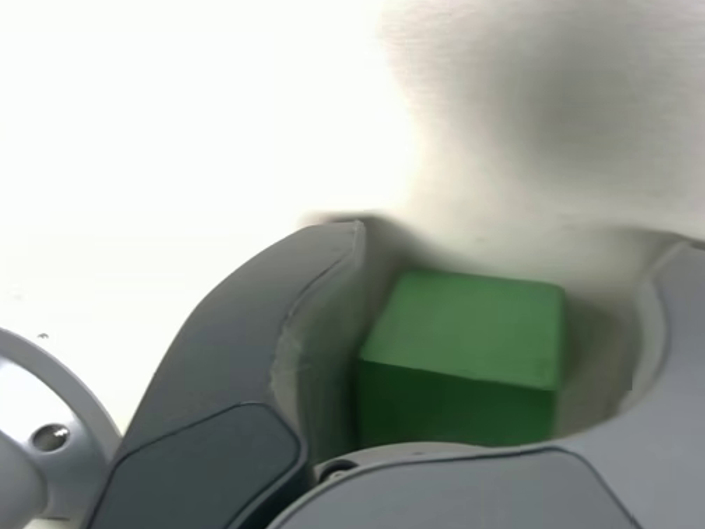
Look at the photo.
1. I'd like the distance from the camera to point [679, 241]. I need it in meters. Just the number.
0.116
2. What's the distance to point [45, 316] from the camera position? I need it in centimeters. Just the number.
20.5
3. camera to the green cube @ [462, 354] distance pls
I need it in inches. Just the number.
4.4
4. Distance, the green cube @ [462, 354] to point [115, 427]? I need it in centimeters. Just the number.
16.9
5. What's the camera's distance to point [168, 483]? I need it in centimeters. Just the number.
6.5
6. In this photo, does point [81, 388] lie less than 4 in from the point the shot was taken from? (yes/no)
No.
